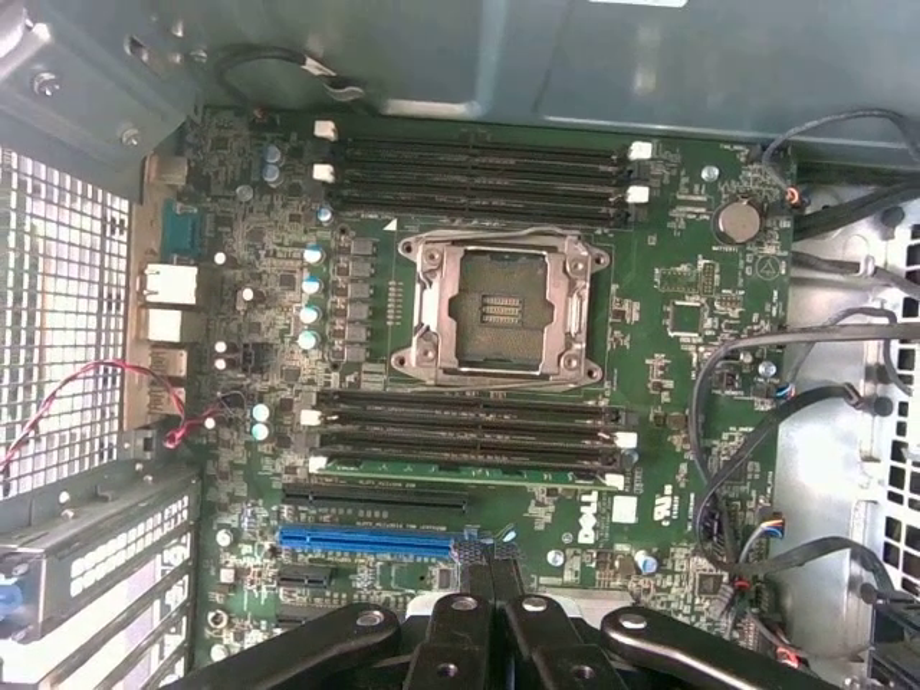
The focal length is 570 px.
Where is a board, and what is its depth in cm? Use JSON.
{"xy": [679, 291], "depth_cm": 28.2}
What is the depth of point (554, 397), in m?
0.281
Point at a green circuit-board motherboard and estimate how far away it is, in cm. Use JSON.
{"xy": [465, 316], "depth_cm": 27.8}
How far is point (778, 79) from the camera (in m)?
0.220
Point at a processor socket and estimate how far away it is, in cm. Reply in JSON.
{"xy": [499, 295], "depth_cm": 27.9}
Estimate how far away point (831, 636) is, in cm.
29.9
